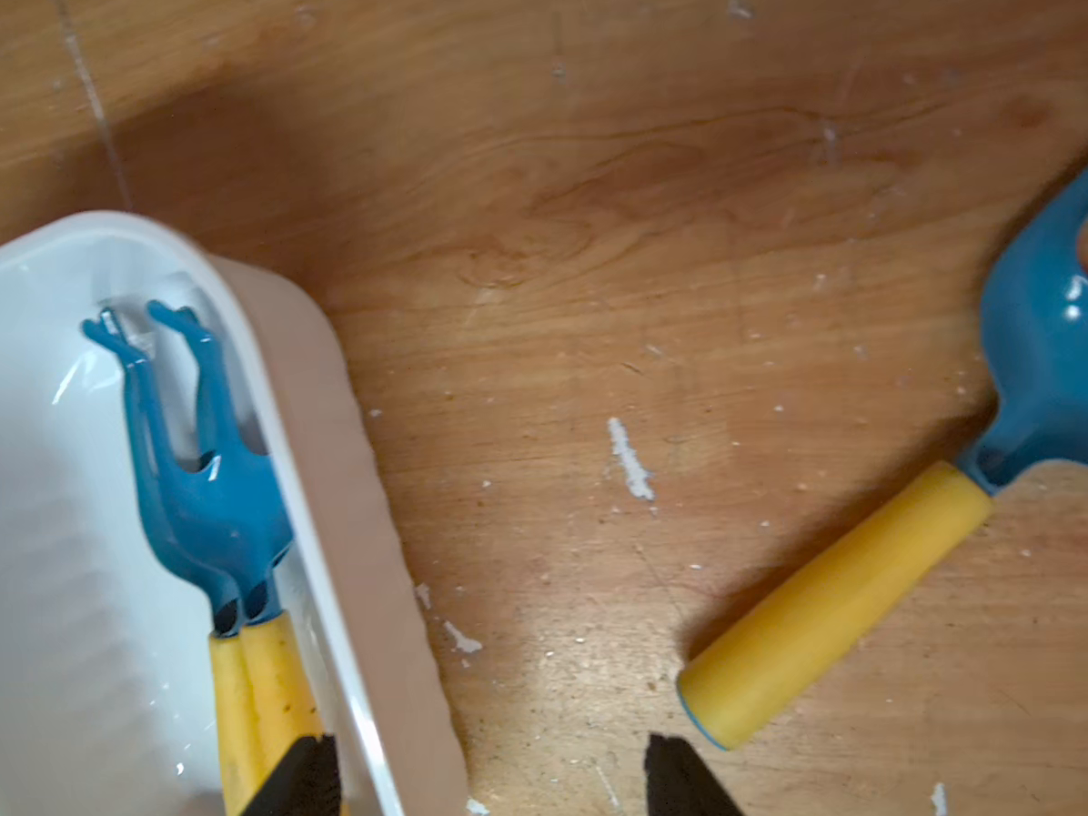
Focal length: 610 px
* **camera range to the yellow handle at 841,594:** 0.177 meters
* **est. length of the yellow handle at 841,594:** 0.100 meters
* **the shallow white plastic tub z distance from camera:** 0.245 meters
